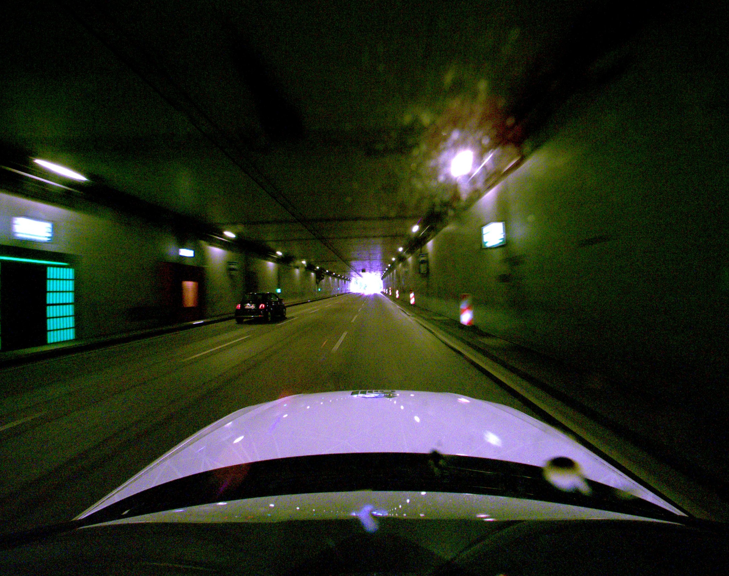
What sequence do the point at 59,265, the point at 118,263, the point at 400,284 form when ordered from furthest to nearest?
the point at 400,284 → the point at 118,263 → the point at 59,265

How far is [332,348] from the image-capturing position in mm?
7144

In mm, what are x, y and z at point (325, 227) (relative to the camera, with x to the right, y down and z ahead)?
(-2528, -3356, 15736)

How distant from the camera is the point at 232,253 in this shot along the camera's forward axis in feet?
58.4

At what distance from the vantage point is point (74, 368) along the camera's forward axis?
576cm

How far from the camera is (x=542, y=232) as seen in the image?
216 inches

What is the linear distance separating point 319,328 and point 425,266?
8.34m

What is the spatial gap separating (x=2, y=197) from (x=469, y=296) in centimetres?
1297

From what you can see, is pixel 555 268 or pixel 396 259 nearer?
pixel 555 268

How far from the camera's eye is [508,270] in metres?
6.86

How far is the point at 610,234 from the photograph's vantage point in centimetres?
391

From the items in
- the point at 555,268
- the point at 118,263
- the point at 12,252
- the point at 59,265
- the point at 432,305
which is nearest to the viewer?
the point at 555,268

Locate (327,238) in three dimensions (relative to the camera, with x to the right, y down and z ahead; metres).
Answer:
(-2.94, -3.32, 19.16)

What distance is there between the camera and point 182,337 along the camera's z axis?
373 inches

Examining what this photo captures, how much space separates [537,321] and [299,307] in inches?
818

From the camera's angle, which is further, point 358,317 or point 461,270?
point 358,317

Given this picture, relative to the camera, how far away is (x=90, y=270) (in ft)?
28.9

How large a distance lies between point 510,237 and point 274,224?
11.9 m

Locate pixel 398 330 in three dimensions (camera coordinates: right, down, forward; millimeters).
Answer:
(1053, 1586, 9981)

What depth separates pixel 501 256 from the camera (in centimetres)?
721

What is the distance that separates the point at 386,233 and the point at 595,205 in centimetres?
1435

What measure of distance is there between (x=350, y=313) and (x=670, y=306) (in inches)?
589

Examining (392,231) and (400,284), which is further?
(400,284)
